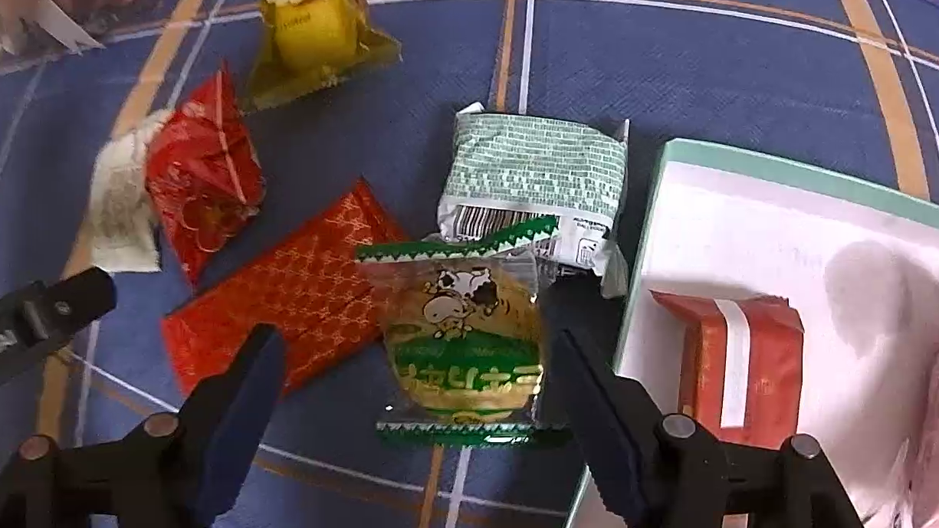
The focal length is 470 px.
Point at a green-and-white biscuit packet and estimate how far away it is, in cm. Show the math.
Position in the image: (519, 168)
Edges: (445, 188), (619, 209)
Span in the image = sqrt((619 - 445)^2 + (209 - 188)^2) = 175 px
Actual span ≈ 5.9 cm
Depth = focal length * actual span / span in the image = 470 * 5.9 / 175 = 15.8 cm
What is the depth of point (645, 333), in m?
0.14
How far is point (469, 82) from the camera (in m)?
0.20
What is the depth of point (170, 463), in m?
0.07
